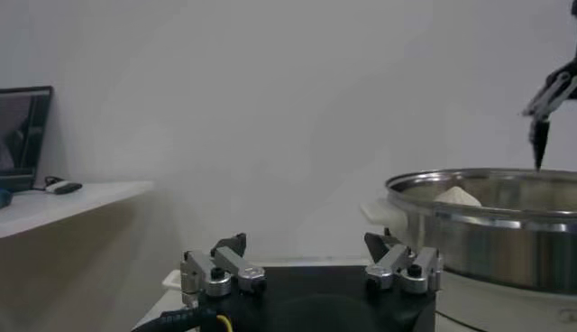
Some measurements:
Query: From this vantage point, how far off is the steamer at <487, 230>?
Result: 27.8 cm
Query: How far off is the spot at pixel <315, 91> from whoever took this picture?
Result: 67.2 cm
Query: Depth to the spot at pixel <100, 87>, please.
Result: 68.2 cm
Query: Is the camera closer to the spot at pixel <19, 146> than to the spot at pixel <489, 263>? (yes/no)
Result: no
